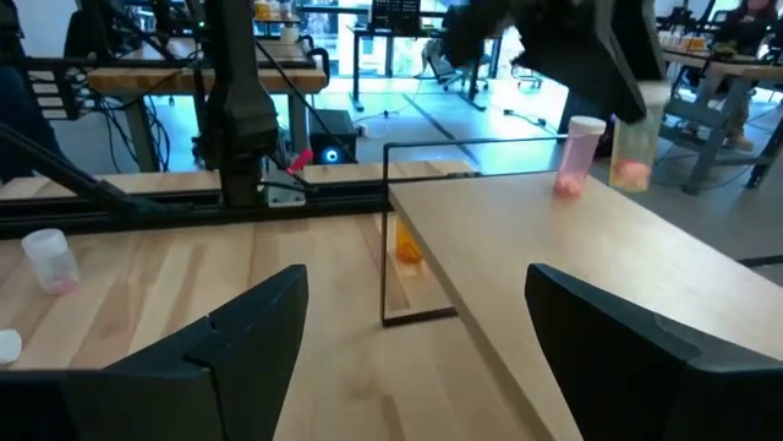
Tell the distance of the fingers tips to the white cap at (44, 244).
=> Approximately 0.434m.
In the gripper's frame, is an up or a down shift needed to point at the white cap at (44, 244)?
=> Down.
